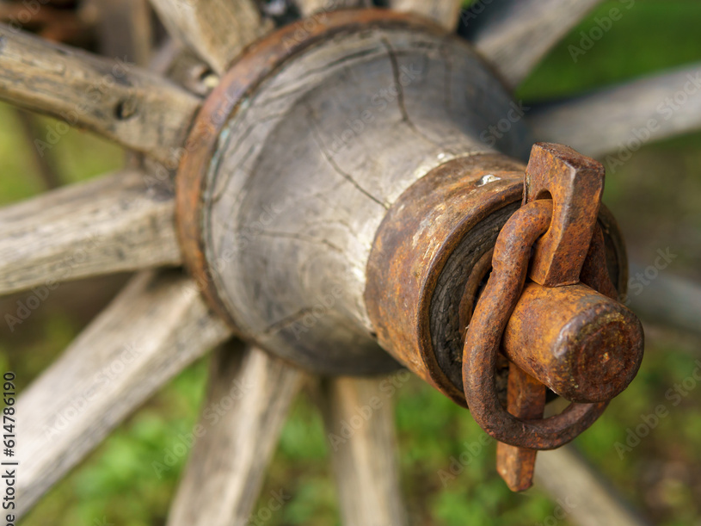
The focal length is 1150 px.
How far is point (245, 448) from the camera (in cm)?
68.1
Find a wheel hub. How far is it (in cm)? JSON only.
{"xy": [328, 172], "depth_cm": 60.2}
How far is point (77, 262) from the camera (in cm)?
60.6
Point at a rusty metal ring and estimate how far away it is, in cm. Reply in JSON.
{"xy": [493, 336], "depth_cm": 46.8}
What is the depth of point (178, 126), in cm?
61.3
